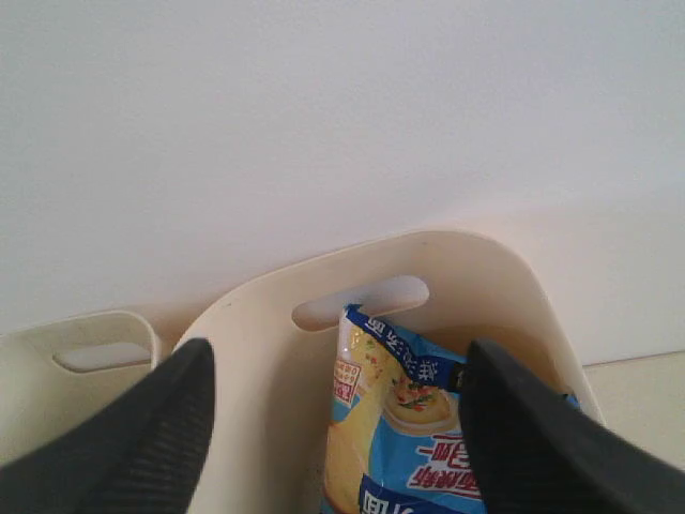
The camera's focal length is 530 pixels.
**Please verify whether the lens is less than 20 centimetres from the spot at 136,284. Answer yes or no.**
no

